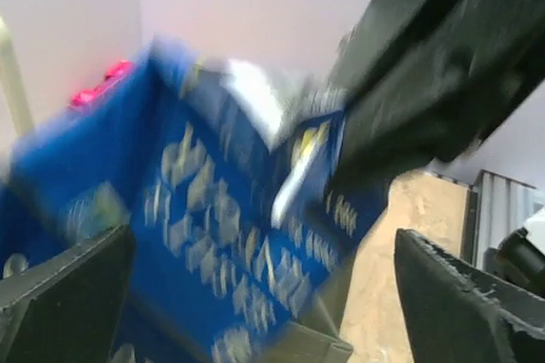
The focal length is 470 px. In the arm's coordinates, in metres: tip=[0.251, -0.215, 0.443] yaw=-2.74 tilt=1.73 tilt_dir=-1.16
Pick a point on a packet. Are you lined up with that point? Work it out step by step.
Packet: pixel (207, 229)
Going straight down, the gripper lands at: (258, 274)
Error right in the picture ≈ -0.017 m
Error up in the picture ≈ 0.005 m
Picture right, in the arm's axes = (cos(yaw), sin(yaw)) = (cos(-2.74), sin(-2.74)) = (-0.920, -0.391)
Picture up, in the arm's axes = (-sin(yaw), cos(yaw)) = (0.391, -0.920)
Move = error right × picture right + error up × picture up = -0.017 × (-0.920, -0.391) + 0.005 × (0.391, -0.920) = (0.018, 0.002) m
New position = tip + move = (0.251, -0.215) + (0.018, 0.002) = (0.269, -0.213) m
Length of the move = √(0.018² + 0.002²) = 0.018 m
Lined up (within 0.02 m)? 0.018 < 0.02, so yes
